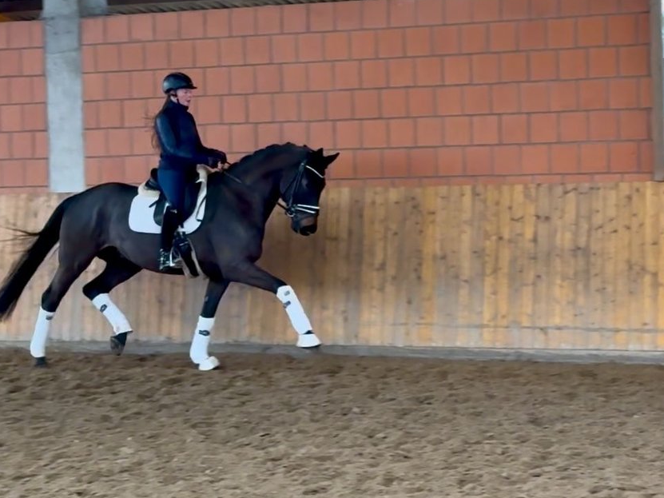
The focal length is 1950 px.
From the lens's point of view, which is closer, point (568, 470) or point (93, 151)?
point (568, 470)

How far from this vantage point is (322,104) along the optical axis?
46.1ft

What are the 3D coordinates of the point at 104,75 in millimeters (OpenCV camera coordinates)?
(-1749, -1331, 14915)

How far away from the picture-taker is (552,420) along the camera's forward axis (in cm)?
970

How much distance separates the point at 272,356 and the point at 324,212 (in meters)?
1.18

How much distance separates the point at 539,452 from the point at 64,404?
11.0 ft

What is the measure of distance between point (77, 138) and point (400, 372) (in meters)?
4.20

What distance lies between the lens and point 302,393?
11.1 metres

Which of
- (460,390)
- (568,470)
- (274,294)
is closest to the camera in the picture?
(568,470)

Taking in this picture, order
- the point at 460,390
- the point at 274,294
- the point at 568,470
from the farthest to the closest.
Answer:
the point at 274,294 > the point at 460,390 > the point at 568,470

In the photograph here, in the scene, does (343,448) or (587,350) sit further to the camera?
(587,350)

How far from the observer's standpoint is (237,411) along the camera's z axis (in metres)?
10.5

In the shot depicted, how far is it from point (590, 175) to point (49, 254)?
4347 millimetres

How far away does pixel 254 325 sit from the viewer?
13999 mm

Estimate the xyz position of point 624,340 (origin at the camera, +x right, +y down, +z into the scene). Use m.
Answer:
(1.86, 0.59, 12.49)

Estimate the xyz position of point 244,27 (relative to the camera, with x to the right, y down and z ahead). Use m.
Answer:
(-0.64, -1.63, 14.33)

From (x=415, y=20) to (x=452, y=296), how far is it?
1984 mm

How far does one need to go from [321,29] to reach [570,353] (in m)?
3.11

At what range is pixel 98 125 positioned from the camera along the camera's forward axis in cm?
1494

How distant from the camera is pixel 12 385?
11.9 meters

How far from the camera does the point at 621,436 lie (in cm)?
909

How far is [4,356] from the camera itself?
45.3 ft
